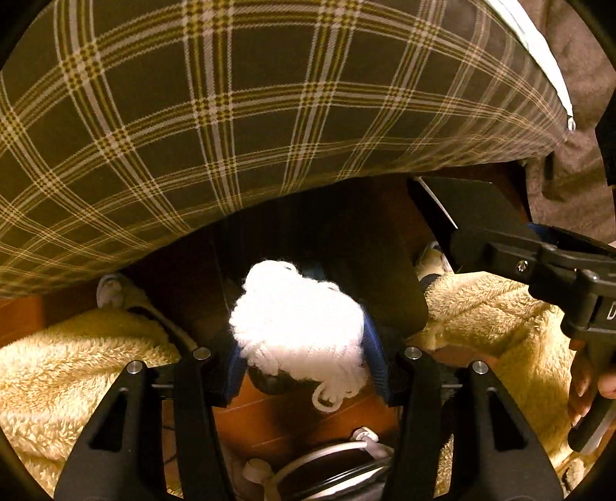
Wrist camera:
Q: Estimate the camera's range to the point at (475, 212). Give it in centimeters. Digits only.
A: 11.0
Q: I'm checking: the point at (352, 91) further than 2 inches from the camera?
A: yep
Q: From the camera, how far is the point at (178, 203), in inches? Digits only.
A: 4.5
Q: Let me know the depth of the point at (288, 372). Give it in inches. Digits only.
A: 3.3
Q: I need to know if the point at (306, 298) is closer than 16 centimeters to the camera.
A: yep
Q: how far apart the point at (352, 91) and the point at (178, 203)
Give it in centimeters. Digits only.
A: 10.4
